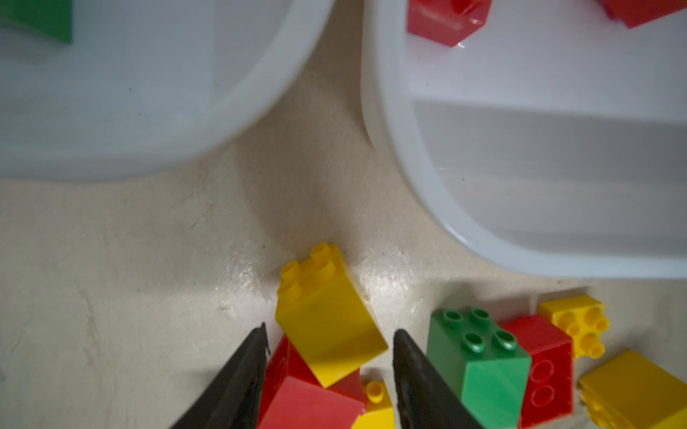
[request] Would denying that the yellow lego at pixel (325, 320) is to the right of the green brick at pixel (476, 355) be a mistake?
[reply] no
[request] Would someone who claims the yellow square brick at pixel (576, 313) lies left of the image centre be mistaken?
[reply] yes
[request] If the wrist turned the camera toward the green brick at pixel (476, 355), would it be turning right or left?
[reply] right
[request] Someone facing the camera is told to glance toward the yellow square brick at pixel (576, 313). With 12 o'clock straight ahead, should they glance nearer 9 o'clock or 3 o'clock?
[reply] 9 o'clock
